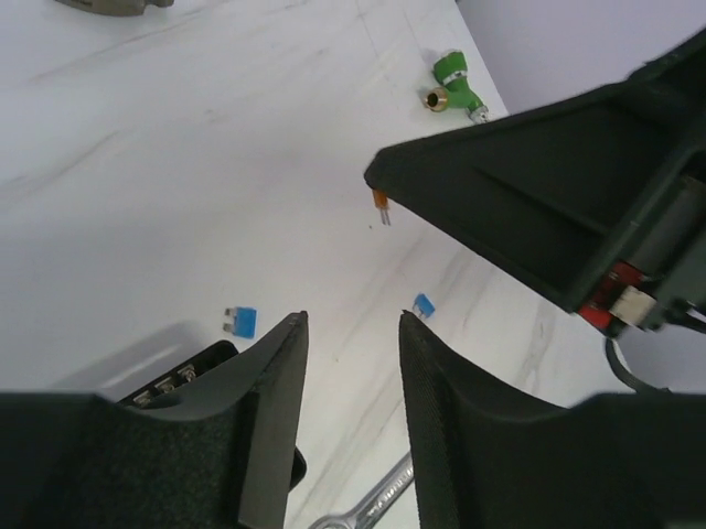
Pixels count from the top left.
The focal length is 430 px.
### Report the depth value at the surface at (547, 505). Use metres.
0.039 meters.

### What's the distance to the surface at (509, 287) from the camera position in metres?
0.471 meters.

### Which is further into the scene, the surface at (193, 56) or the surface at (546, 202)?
The surface at (193, 56).

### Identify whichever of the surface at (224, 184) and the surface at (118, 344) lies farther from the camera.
The surface at (224, 184).

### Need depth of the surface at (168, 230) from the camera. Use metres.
0.264 meters.

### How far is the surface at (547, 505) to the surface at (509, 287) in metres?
0.458 meters.

